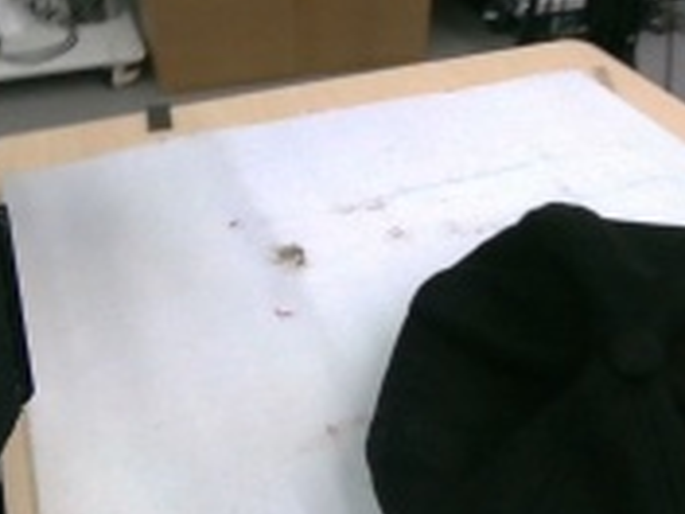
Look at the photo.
> I need the actual distance from point (414, 348) to the hat at (636, 438), not the on-screen one. I need it in cm. Answer in JSON.
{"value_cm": 13.2}
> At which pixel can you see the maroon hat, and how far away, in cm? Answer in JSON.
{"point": null, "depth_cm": null}
